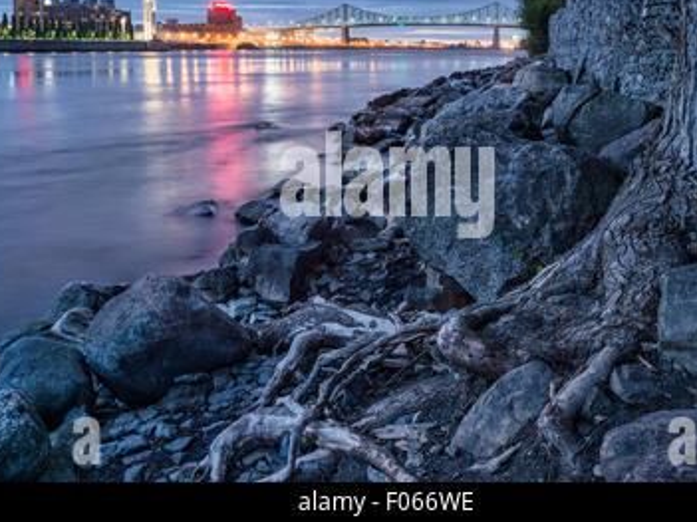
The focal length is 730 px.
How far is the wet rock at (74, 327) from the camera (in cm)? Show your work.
Edge pixels: (83, 307), (67, 340)
Actual span ≈ 24.8 cm
Span in the image = √((83 − 67)² + (340 − 307)²) = 37 px
Depth = focal length × actual span ÷ span in the image = 730 × 24.8 ÷ 37 = 489.3 cm
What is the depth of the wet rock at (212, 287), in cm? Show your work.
Edge pixels: (191, 281), (239, 281)
Actual span ≈ 38.6 cm
Span in the image = 239 − 191 = 48 px
Depth = focal length × actual span ÷ span in the image = 730 × 38.6 ÷ 48 = 587.0 cm
